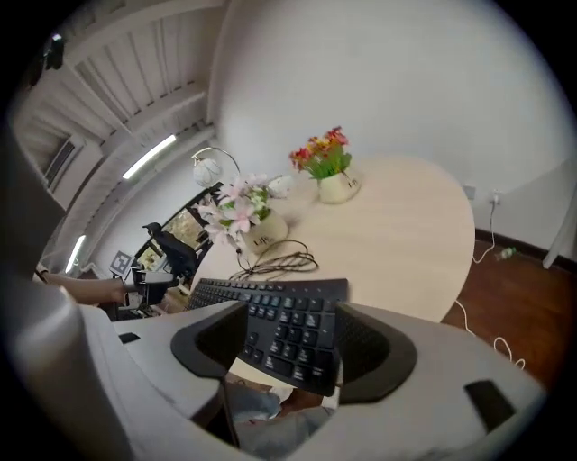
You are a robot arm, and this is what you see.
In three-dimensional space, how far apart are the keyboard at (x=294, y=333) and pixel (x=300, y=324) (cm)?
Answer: 1.3 cm.
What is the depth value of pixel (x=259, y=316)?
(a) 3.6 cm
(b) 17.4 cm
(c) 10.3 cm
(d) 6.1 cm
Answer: (b)
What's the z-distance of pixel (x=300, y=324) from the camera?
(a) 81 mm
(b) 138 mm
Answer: (b)
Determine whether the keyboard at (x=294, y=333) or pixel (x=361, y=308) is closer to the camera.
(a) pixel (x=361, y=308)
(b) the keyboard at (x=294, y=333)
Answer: (a)
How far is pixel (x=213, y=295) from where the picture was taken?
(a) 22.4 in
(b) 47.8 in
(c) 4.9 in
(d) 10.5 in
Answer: (d)
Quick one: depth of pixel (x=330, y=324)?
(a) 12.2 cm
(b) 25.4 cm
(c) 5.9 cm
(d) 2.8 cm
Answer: (a)
